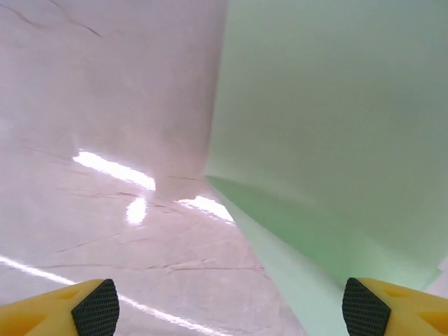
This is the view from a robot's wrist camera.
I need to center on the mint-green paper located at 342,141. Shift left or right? right
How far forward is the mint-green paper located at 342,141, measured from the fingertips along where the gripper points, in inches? 2.0
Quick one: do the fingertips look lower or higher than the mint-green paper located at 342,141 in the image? lower
